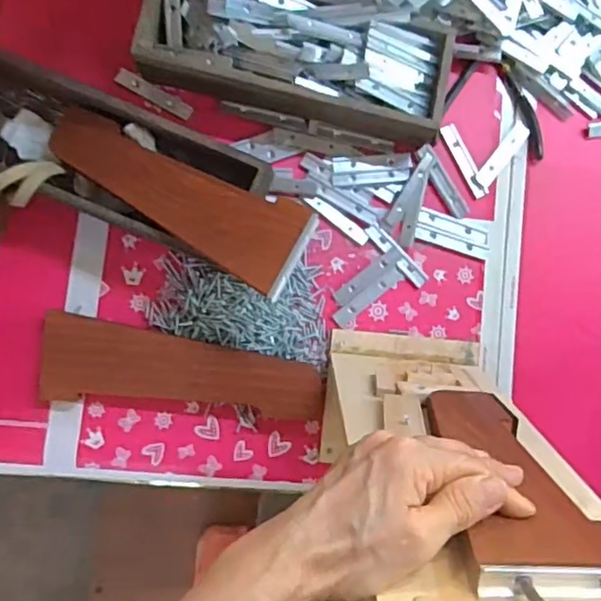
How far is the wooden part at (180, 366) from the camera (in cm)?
54.4
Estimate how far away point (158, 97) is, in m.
0.569
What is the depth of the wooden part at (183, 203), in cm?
49.9
